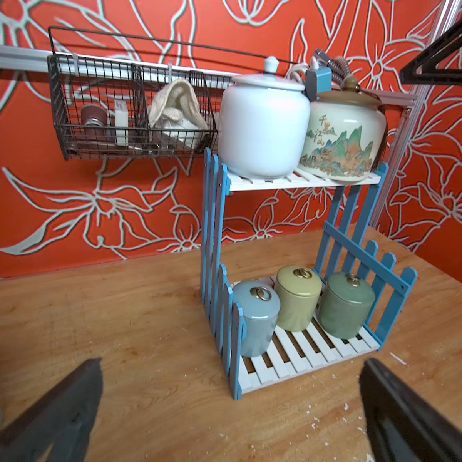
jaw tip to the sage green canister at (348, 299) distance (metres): 0.40
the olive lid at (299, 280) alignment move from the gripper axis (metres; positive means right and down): [0.12, 0.20]
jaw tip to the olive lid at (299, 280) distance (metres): 0.38
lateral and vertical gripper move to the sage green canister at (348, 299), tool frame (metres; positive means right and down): [0.20, 0.22]
